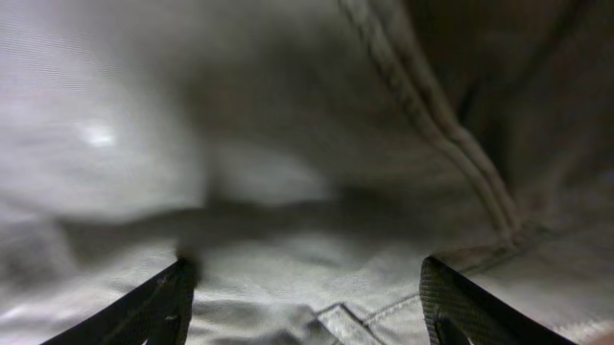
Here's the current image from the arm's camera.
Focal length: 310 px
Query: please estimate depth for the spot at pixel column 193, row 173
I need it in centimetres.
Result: In this image, the depth of the spot at pixel column 193, row 173 is roughly 9.8 centimetres.
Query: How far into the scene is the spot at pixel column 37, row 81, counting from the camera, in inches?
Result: The z-distance from the camera to the spot at pixel column 37, row 81 is 3.5 inches.
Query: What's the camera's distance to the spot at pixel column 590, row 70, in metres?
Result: Seen from the camera, the spot at pixel column 590, row 70 lies at a depth of 0.080 metres.
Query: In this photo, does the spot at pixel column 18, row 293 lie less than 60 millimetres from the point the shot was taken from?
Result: No.
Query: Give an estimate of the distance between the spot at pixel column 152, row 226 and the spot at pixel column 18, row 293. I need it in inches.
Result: A straight line from the spot at pixel column 152, row 226 to the spot at pixel column 18, row 293 would be 2.7 inches long.
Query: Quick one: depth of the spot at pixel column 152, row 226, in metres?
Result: The camera sees the spot at pixel column 152, row 226 at a depth of 0.107 metres.
